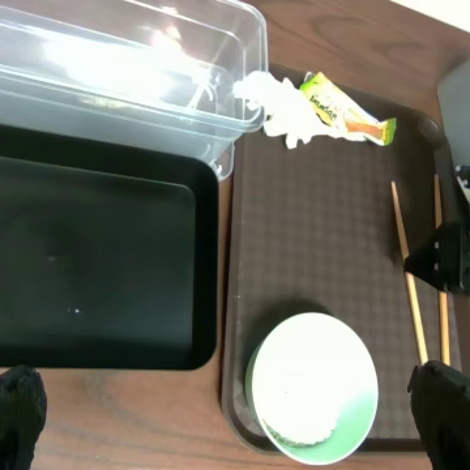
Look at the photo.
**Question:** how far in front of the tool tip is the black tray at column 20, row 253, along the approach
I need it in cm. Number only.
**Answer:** 23.5

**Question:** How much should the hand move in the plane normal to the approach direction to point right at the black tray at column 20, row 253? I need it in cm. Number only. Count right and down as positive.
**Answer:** [-16.9, 9.5]

